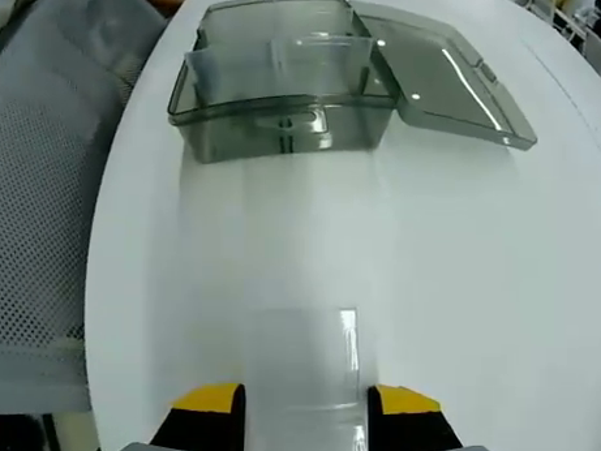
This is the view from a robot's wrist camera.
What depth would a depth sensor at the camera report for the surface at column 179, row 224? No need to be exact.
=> 15 cm
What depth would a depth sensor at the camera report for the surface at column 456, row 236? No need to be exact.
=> 14 cm
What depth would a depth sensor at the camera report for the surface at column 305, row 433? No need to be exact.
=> 10 cm
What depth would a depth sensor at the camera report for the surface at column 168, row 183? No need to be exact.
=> 16 cm
